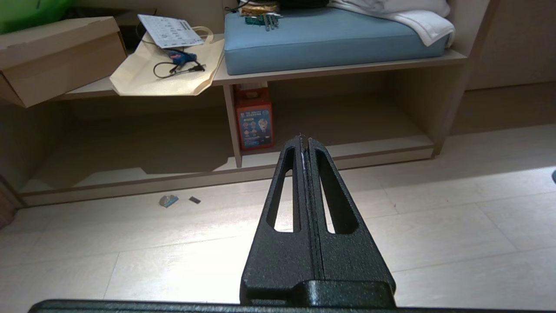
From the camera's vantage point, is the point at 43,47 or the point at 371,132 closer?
the point at 43,47

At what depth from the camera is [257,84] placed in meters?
1.095

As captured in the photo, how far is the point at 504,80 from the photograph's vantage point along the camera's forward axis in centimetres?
157.1

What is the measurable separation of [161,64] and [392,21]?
2.459 ft

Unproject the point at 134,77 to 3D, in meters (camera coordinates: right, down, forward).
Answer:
(-0.420, -0.240, 0.816)

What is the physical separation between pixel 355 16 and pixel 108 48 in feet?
2.627

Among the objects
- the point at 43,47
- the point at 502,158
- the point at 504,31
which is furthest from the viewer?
the point at 504,31

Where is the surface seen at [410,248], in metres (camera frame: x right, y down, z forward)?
(0.398, 0.267, 0.848)

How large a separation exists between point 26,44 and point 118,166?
49.4 centimetres

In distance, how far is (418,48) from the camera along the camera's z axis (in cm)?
87.7

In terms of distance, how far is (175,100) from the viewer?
1319mm

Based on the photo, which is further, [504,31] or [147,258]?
[504,31]

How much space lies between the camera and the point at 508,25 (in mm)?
1388

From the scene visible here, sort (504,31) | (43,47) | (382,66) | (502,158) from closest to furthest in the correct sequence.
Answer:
(43,47)
(382,66)
(502,158)
(504,31)

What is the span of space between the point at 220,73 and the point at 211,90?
49.4 centimetres

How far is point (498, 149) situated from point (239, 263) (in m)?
1.162

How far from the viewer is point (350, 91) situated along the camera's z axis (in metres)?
1.433

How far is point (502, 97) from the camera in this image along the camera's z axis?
151.9cm

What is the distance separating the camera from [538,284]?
0.753 m

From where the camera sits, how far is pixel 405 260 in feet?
2.684

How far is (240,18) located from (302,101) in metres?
0.525

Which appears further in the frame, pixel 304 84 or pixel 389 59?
pixel 304 84

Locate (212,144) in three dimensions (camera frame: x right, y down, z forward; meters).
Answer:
(-0.272, -0.066, 1.158)
